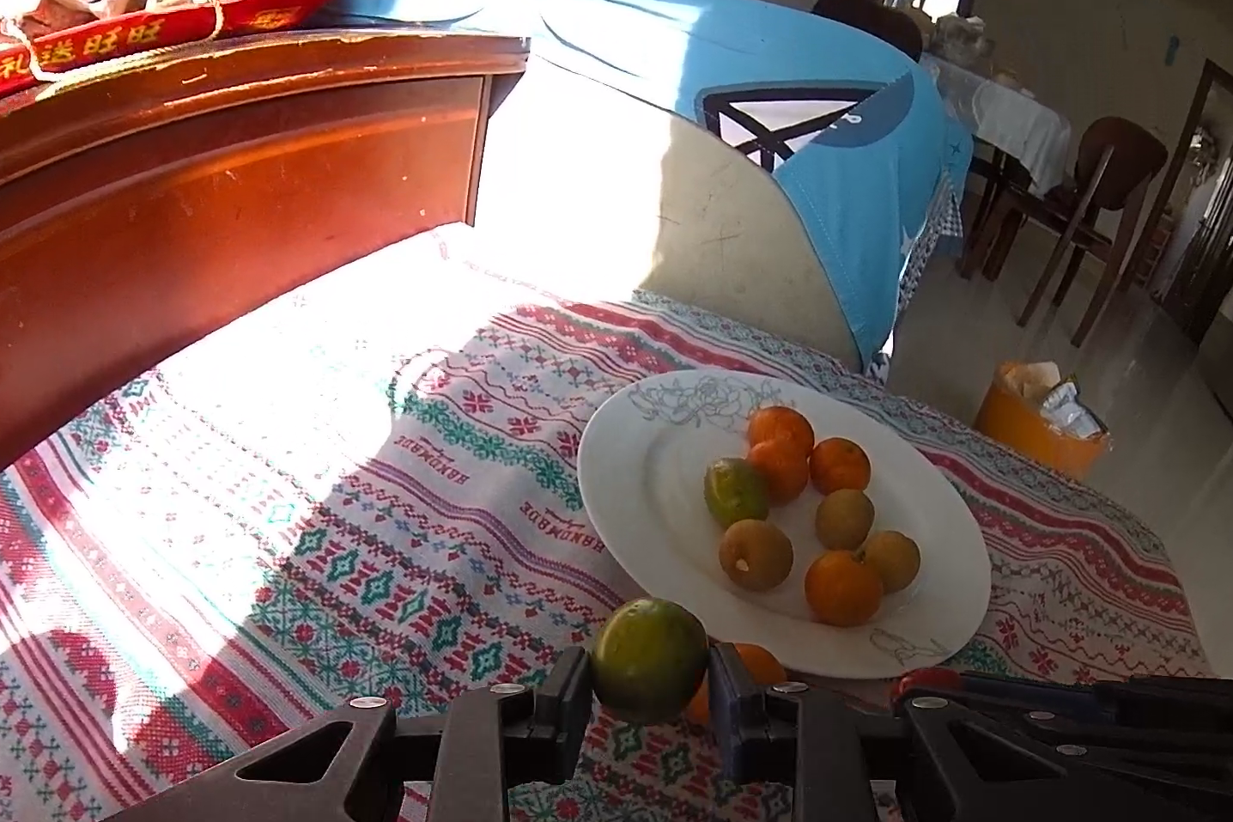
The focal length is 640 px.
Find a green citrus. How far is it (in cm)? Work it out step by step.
Pixel: (647, 659)
Opposite edges: (621, 717), (675, 603)
Apparent size = sqrt((675 - 621)^2 + (717 - 603)^2) = 126 px
Physical size: about 2.7 cm
Distance = focal length * physical size / apparent size = 640 * 2.7 / 126 = 13.7 cm
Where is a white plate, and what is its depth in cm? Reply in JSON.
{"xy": [654, 463], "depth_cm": 29.5}
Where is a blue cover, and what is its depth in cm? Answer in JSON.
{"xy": [783, 171], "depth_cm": 35.6}
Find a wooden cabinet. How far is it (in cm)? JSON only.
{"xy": [182, 171], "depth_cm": 21.2}
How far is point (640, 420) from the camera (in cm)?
31.0
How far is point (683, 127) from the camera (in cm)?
36.9
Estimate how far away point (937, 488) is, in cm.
32.4
